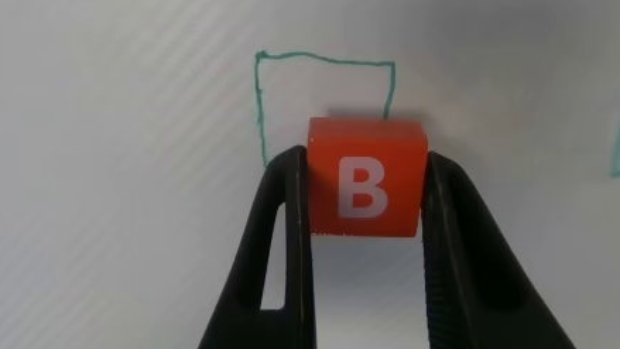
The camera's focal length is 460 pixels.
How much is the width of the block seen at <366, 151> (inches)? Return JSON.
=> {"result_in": 1.1}
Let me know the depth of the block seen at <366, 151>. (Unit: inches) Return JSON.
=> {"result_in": 4.5}
